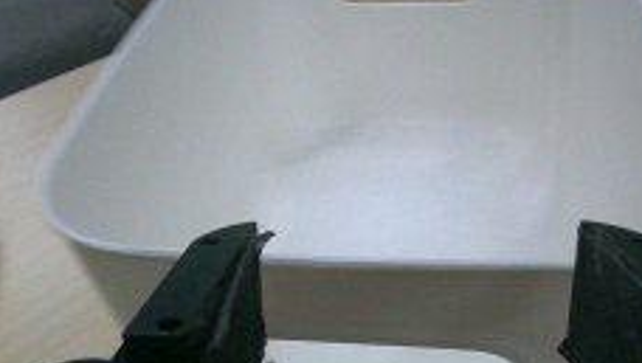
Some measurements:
(1) For this image, is the bin at column 406, row 66 less than 170 mm away from the camera?
Solution: no
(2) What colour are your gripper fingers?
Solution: Your gripper fingers are black.
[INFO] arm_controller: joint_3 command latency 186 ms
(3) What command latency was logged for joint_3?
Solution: The logged command latency for joint_3 was 186 ms.
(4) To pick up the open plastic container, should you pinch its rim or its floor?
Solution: Rim
(5) Need the farther of point column 406, row 37 and point column 105, row 339 from the camera.
Solution: point column 406, row 37
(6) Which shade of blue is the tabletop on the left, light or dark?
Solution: Beige
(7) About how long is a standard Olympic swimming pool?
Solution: 50 metres
